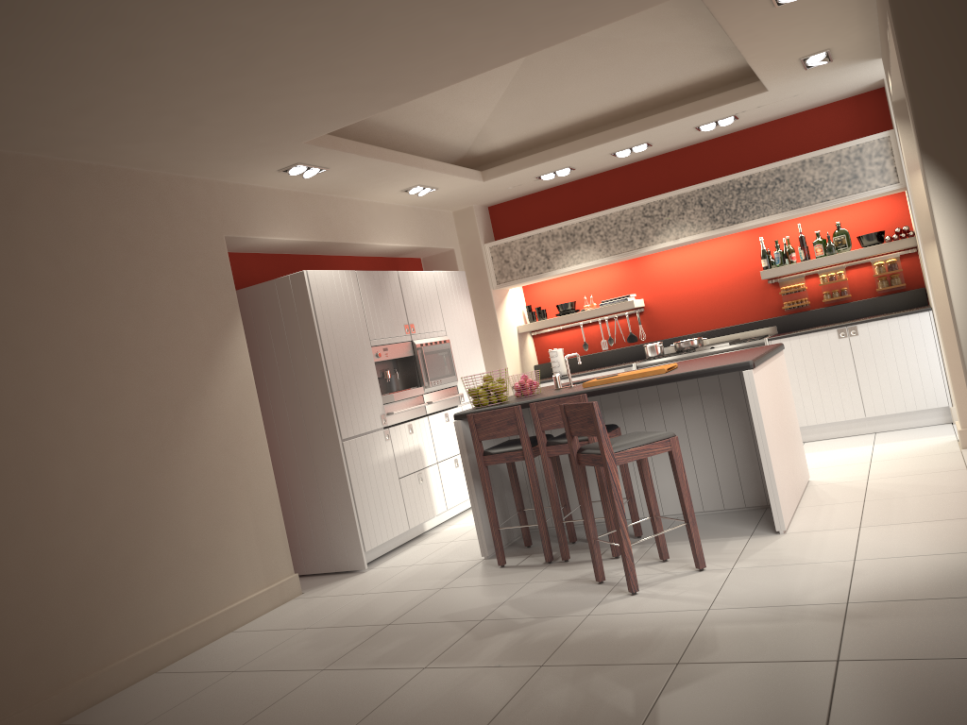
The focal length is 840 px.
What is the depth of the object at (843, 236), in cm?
799.3
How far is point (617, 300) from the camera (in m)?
8.97
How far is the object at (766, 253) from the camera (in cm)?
821.5
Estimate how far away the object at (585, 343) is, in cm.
931.8
